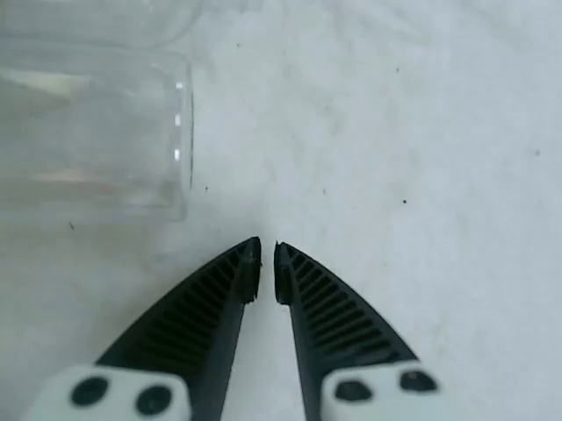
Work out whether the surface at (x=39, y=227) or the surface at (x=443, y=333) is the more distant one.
the surface at (x=443, y=333)
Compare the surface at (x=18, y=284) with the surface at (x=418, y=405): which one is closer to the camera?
the surface at (x=418, y=405)
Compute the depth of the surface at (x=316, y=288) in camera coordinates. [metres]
0.111 m
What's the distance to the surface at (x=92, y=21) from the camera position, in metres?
0.118 m
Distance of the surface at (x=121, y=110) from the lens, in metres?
0.120 m
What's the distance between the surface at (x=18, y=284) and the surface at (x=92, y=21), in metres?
0.082 m
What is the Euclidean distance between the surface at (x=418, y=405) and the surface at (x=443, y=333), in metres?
0.080 m
